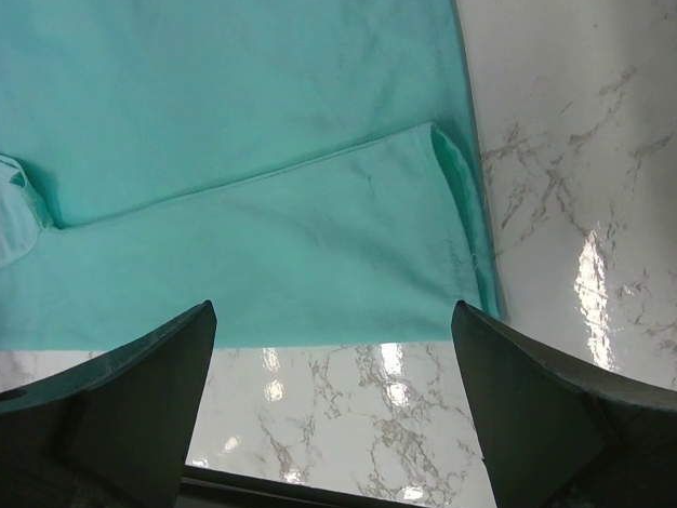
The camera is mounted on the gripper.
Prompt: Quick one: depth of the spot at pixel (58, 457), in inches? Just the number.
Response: 3

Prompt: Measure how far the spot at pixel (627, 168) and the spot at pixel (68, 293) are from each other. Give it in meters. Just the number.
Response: 0.45

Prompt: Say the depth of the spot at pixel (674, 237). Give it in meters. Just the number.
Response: 0.19

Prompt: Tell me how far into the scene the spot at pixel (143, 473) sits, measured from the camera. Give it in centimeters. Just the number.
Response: 10

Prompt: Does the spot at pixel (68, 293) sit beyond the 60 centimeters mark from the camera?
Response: nope

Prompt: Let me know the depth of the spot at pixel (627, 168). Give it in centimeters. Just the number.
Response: 20

